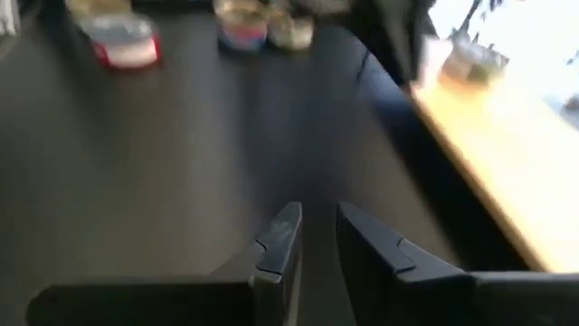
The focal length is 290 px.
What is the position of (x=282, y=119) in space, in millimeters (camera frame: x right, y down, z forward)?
(-17, -55, 372)

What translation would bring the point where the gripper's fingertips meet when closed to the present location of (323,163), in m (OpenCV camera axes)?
(0.020, -0.019, 0.226)

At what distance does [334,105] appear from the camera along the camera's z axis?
0.408 meters

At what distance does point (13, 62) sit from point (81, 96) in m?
0.113

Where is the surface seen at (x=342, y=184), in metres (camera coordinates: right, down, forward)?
(0.050, 0.022, 0.319)

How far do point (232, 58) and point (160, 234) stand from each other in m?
0.296

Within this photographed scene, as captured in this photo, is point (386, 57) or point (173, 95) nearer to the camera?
point (386, 57)

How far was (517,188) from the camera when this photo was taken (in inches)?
11.56

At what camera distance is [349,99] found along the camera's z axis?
0.424 meters

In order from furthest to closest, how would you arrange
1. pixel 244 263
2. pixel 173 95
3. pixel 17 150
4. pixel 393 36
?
pixel 173 95 > pixel 17 150 > pixel 393 36 > pixel 244 263

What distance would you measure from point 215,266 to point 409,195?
0.214 metres

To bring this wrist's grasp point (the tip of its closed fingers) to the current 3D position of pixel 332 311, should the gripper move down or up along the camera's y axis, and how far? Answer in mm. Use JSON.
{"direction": "down", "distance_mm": 99}

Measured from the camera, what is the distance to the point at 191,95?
376 millimetres

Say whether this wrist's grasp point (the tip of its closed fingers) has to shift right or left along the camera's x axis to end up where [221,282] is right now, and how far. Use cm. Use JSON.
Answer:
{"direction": "left", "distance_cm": 1.9}

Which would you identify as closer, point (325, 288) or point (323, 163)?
point (325, 288)

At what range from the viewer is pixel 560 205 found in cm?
28.8

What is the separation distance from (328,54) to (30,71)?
16.37 inches

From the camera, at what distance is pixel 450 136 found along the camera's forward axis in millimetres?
333

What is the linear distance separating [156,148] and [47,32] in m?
0.293

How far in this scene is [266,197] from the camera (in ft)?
0.960

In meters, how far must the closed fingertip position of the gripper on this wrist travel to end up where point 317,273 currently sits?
0.161

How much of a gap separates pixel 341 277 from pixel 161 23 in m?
0.483

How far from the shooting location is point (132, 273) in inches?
8.96

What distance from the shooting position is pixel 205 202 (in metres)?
0.279

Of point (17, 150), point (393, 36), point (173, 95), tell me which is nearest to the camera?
point (393, 36)

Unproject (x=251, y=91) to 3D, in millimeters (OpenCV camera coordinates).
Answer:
(-61, -99, 401)
